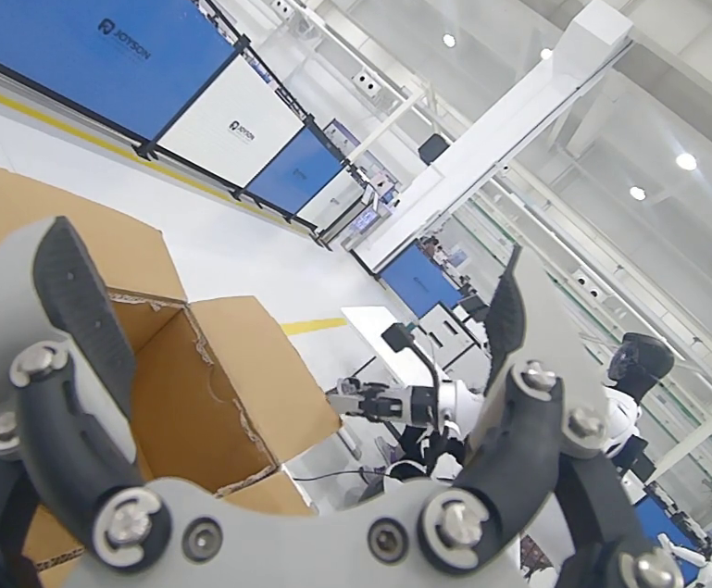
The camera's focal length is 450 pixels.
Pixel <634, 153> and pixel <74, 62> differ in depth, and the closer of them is pixel <74, 62>.
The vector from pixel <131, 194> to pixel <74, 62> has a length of 0.81 meters.
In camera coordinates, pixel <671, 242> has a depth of 9.32 meters.
